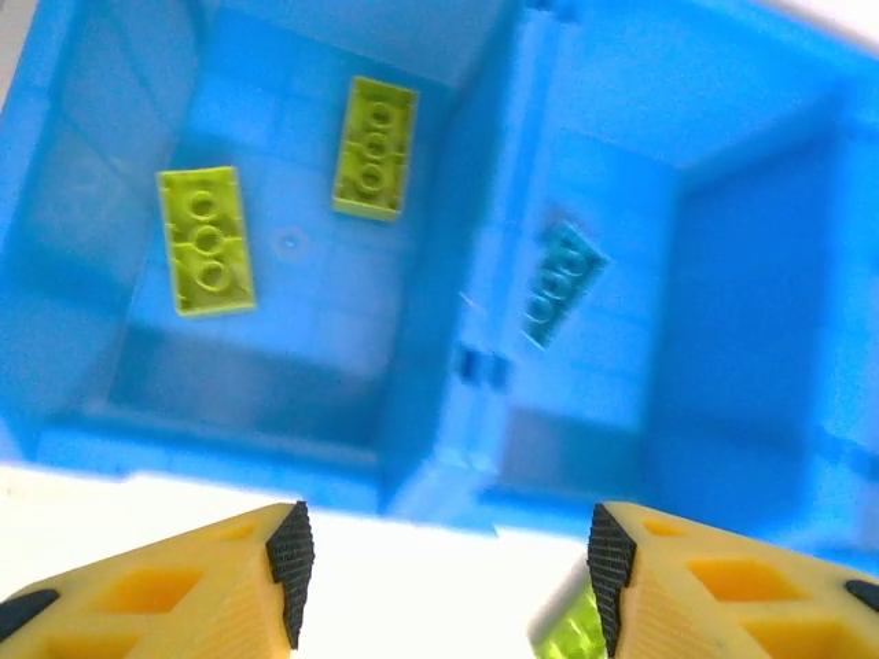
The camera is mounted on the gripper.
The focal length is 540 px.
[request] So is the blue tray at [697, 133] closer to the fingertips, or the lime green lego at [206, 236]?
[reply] The lime green lego.
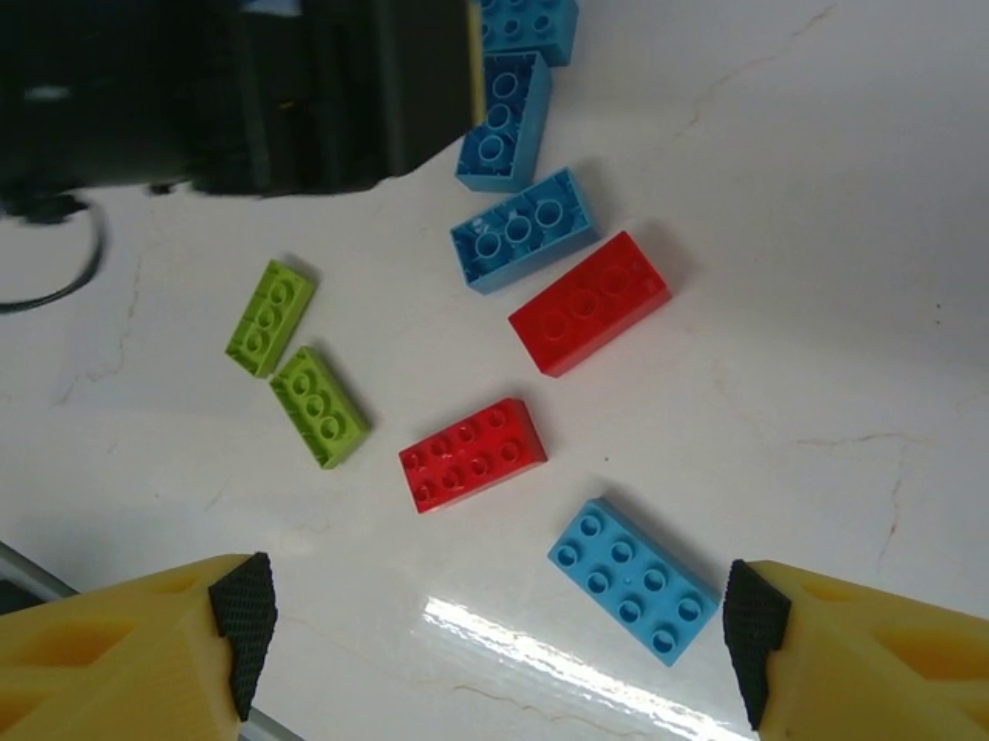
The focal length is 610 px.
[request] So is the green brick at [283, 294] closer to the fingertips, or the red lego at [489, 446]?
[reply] The red lego.
